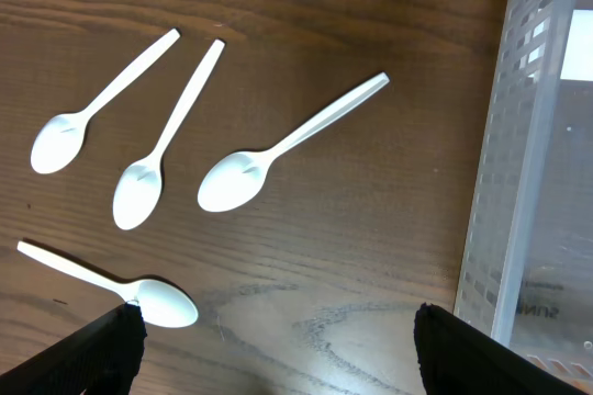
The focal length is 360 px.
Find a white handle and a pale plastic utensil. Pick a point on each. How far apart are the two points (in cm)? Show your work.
White handle: at (160, 45), depth ≈ 27.7 cm
Pale plastic utensil: at (168, 308), depth ≈ 29.1 cm
Offset in the image plane ≈ 21.0 cm
Depth offset = 29.1 - 27.7 = 1.4 cm
Total distance = sqrt(offset in the image plane^2 + depth offset^2) = sqrt(21.0^2 + 1.4^2) = 21.0 cm
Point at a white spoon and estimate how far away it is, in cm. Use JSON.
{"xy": [138, 188], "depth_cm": 28.6}
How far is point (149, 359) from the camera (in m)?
0.299
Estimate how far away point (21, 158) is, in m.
0.302
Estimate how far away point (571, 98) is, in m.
0.238
